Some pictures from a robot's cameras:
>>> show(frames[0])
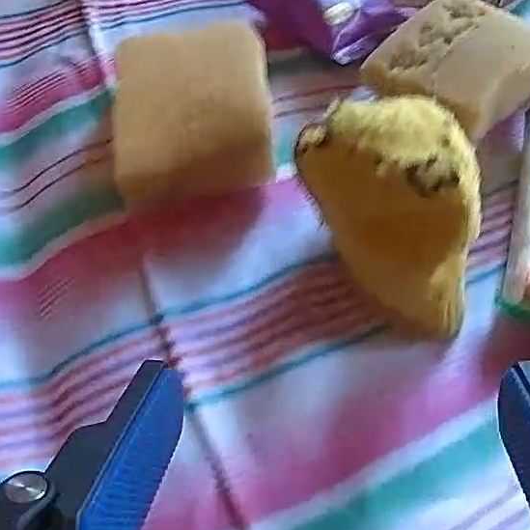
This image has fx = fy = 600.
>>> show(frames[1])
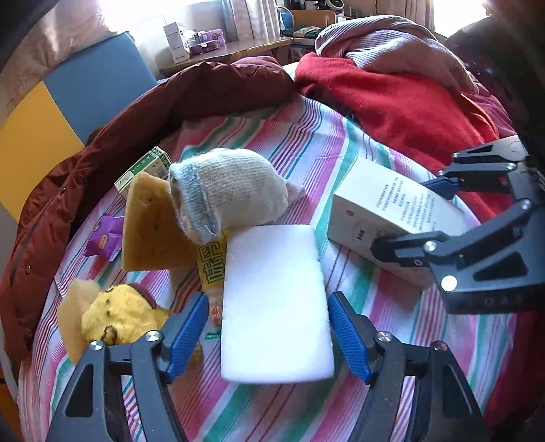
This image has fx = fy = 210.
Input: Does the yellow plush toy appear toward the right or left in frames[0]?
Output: Right
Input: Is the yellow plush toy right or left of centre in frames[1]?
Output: Left
